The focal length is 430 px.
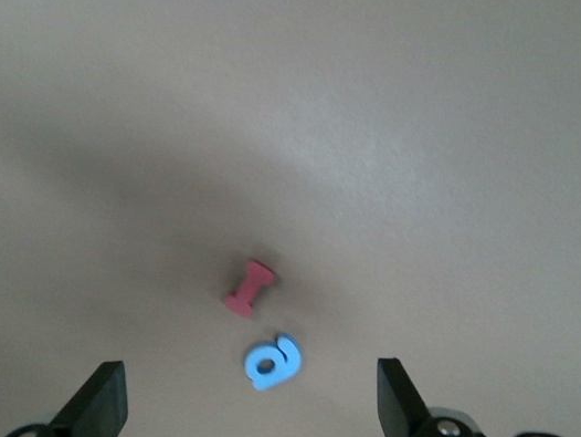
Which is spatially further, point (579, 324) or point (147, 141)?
point (579, 324)

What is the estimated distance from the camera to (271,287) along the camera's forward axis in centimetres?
25.2

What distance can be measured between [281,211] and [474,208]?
0.372 ft

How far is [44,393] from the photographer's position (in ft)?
0.827

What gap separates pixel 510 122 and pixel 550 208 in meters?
0.057

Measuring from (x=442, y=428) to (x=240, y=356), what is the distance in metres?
0.169

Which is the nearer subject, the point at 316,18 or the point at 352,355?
the point at 316,18

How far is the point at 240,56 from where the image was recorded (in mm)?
234

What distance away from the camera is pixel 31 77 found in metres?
0.228

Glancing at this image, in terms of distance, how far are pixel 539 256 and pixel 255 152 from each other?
18.0 centimetres

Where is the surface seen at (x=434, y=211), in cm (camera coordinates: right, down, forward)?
(8.4, -0.4, 25.1)

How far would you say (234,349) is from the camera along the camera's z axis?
0.256 meters

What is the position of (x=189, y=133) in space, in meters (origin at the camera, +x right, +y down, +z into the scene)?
(-0.057, -0.048, 0.237)

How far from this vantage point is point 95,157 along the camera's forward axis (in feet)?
0.773

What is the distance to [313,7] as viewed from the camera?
0.232 m

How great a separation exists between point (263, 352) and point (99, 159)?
0.145m

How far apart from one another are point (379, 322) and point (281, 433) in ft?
0.300

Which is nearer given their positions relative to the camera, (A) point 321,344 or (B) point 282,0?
(B) point 282,0

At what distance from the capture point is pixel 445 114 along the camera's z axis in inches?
9.61

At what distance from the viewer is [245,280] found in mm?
244

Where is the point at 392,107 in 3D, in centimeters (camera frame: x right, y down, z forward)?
(5.8, -6.3, 24.2)
